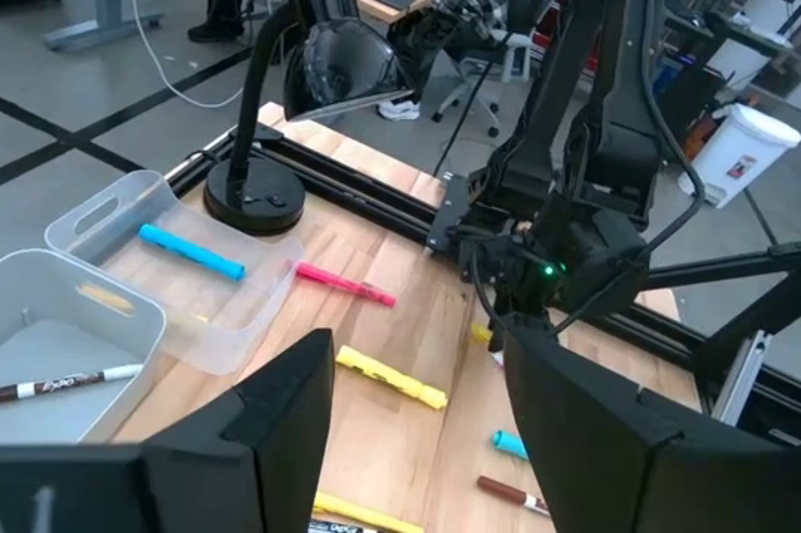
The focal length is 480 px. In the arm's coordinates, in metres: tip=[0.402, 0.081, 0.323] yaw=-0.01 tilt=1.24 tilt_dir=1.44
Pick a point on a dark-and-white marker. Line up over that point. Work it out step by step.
Dark-and-white marker: at (15, 392)
Going straight down, the gripper lands: below the image
Error right in the image ≈ -0.209 m
Error up in the image ≈ 0.152 m
Image right, in the arm's axes = (cos(yaw), sin(yaw)) = (cos(-0.01), sin(-0.01)) = (1.000, -0.010)
Image up, in the arm's axes = (-sin(yaw), cos(yaw)) = (0.010, 1.000)
Move = error right · image right + error up · image up = -0.209 · (1.000, -0.010) + 0.152 · (0.010, 1.000) = (-0.207, 0.154) m
Goal = tip + move = (0.402, 0.081) + (-0.207, 0.154) = (0.195, 0.235) m
Length of the move = √((-0.207)² + 0.154²) = 0.258 m
Lined up before moving (within 0.02 m)? 0.258 ≥ 0.02, so no
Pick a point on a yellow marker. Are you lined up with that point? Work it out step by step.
Yellow marker: at (350, 356)
Going straight down, the gripper lands: below the image
Error right in the image ≈ 0.056 m
Error up in the image ≈ 0.249 m
Image right, in the arm's axes = (cos(yaw), sin(yaw)) = (cos(-0.01), sin(-0.01)) = (1.000, -0.010)
Image up, in the arm's axes = (-sin(yaw), cos(yaw)) = (0.010, 1.000)
Move = error right · image right + error up · image up = 0.056 · (1.000, -0.010) + 0.249 · (0.010, 1.000) = (0.058, 0.248) m
Goal = tip + move = (0.402, 0.081) + (0.058, 0.248) = (0.460, 0.329) m
Length of the move = √(0.058² + 0.248²) = 0.255 m
Lined up (within 0.02 m)? 0.255 ≥ 0.02, so no
